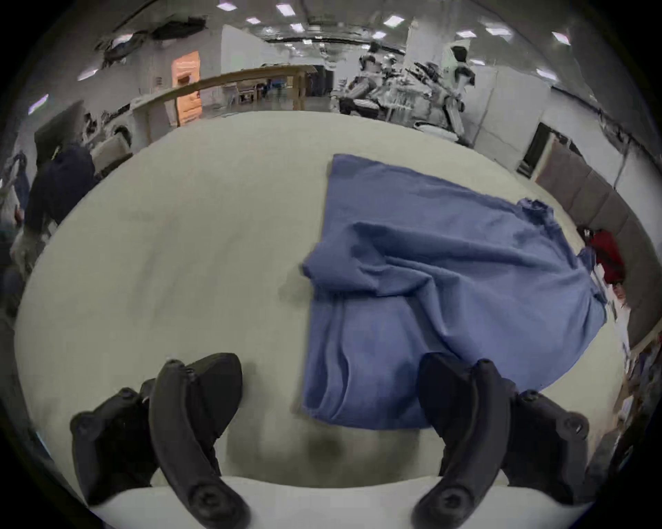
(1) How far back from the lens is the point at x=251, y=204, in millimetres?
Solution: About 180mm.
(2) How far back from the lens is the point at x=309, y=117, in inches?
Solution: About 20.8in.
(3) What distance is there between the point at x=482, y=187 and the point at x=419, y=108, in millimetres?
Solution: About 4474mm.
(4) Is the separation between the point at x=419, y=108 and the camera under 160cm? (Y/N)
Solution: N.
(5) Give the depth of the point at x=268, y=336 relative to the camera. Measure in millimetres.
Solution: About 107mm.
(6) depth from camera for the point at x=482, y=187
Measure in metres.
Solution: About 0.308m.
